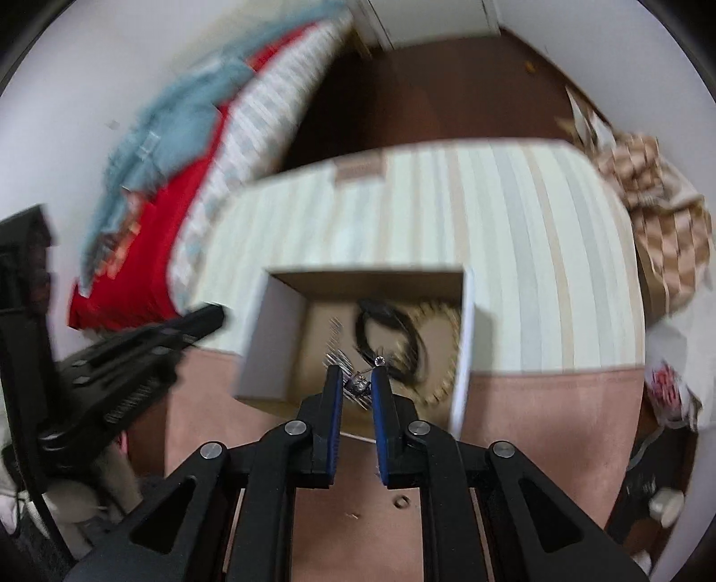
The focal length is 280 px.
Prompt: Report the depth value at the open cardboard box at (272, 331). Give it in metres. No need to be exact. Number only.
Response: 0.26

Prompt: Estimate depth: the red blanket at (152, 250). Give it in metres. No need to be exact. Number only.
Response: 0.43

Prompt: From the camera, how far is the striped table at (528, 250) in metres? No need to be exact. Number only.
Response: 0.22

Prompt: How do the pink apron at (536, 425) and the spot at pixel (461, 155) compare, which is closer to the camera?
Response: pink apron at (536, 425)

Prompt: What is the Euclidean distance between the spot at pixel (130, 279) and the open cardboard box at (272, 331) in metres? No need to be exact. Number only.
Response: 0.47

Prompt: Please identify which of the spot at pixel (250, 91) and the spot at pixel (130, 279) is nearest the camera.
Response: spot at pixel (130, 279)

